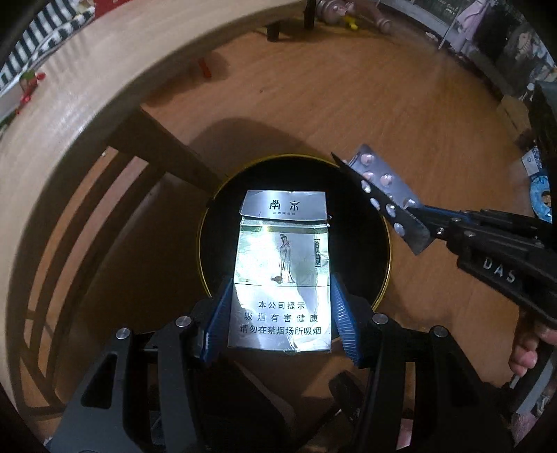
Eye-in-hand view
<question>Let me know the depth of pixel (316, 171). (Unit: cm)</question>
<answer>Somewhere near 30 cm.</answer>
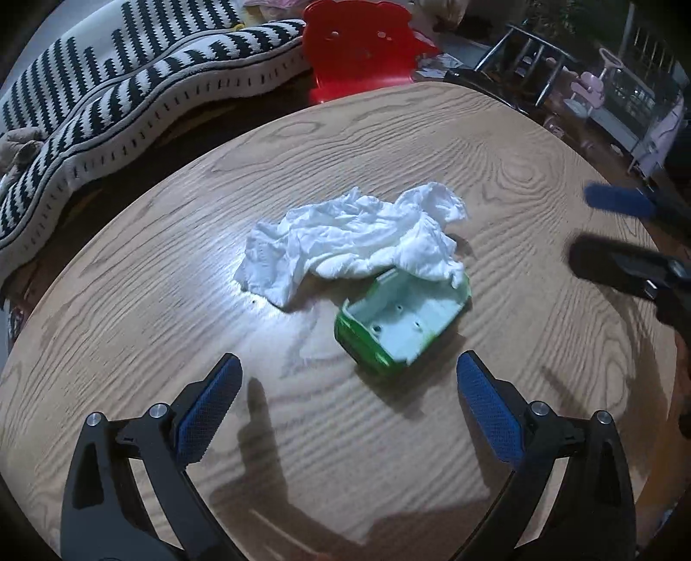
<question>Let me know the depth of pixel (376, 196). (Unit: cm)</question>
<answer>Somewhere near 18 cm.</answer>
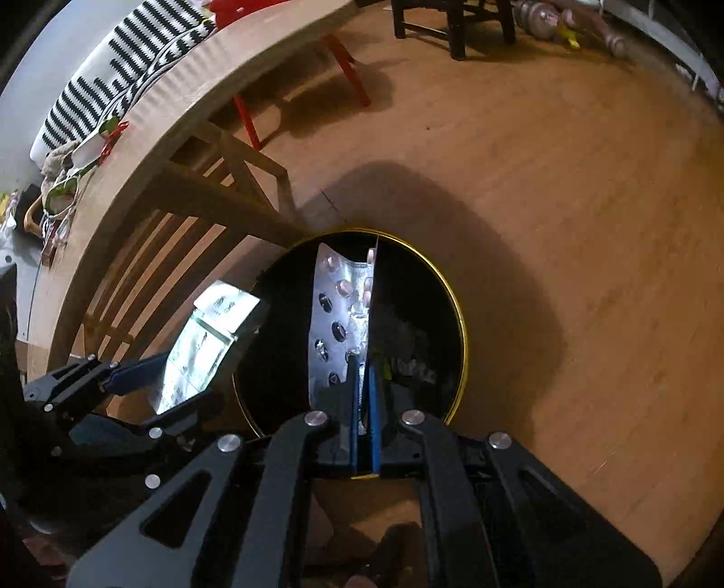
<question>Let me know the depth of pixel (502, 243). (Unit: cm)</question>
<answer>Somewhere near 50 cm.</answer>
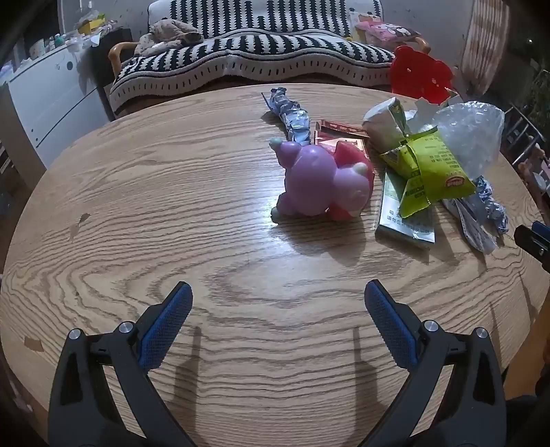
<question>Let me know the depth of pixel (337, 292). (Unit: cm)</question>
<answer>Somewhere near 14 cm.</answer>
